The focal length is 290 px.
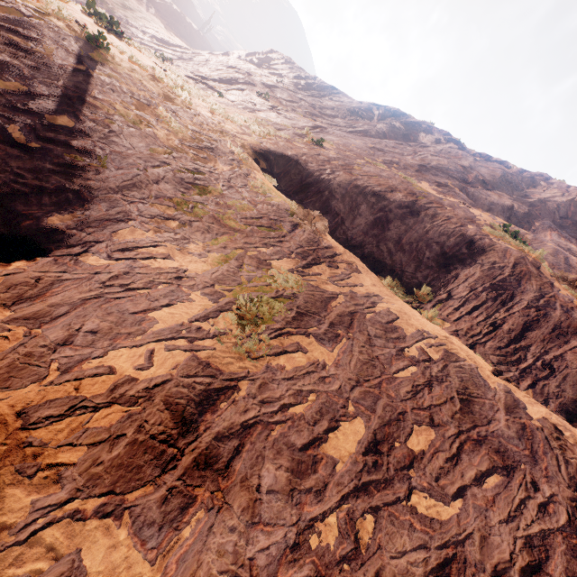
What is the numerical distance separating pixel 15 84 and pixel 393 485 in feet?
32.0

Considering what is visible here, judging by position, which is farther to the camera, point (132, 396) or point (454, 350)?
point (454, 350)

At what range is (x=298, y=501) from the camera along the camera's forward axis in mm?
3119

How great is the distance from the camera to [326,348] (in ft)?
16.4

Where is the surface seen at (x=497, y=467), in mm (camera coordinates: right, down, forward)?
(2847, 2441, 3936)

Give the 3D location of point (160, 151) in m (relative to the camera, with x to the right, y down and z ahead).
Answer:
(-3.35, -3.61, 7.58)

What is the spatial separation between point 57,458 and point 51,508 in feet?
1.33

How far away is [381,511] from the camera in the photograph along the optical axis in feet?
10.7

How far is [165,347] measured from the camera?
3971mm

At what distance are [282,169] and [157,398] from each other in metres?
10.3

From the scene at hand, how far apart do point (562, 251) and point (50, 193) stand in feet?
69.3

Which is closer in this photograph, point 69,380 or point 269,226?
point 69,380

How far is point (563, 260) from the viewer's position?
14375mm

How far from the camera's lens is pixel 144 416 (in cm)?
323

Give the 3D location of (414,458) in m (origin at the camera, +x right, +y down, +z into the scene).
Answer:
(1.67, 2.26, 3.83)

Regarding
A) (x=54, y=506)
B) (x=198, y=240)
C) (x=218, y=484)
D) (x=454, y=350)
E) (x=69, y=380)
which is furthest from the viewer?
(x=198, y=240)

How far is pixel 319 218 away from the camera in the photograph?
8.30m

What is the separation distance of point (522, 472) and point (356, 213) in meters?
9.35

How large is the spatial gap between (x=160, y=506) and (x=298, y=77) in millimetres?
53312

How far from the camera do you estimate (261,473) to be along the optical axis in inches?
126

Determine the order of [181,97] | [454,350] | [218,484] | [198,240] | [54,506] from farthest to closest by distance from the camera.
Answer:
1. [181,97]
2. [198,240]
3. [454,350]
4. [218,484]
5. [54,506]

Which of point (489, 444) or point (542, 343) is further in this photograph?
point (542, 343)

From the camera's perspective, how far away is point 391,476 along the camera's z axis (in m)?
3.59
